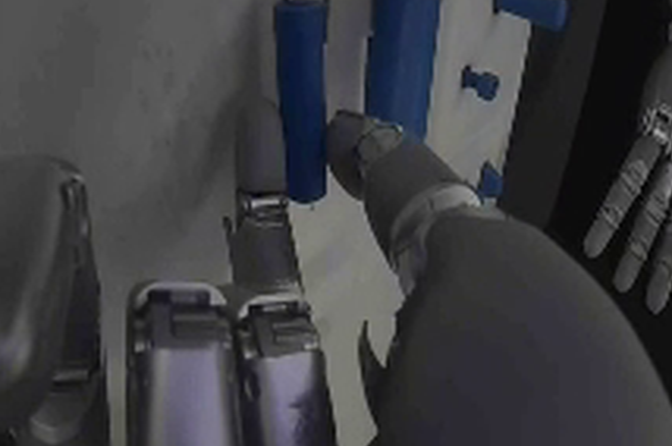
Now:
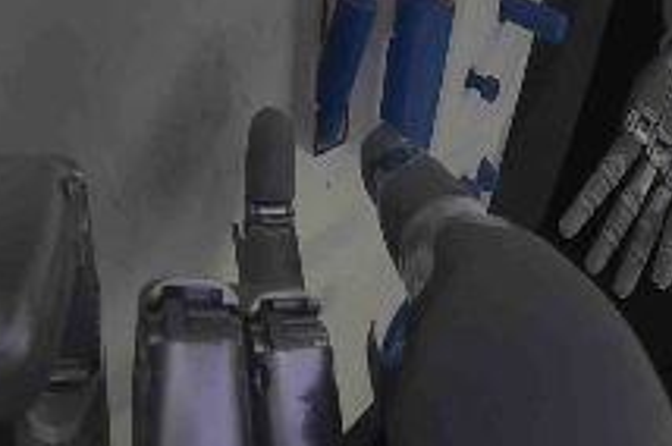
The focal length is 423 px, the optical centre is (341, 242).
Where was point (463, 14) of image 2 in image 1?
[453, 5]
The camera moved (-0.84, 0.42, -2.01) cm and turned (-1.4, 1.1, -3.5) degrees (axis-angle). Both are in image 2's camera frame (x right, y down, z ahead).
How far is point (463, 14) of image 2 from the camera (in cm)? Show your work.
Same point in image 1: (453, 5)
Lens distortion: too large to triangulate
Depth ≈ 22.8 cm
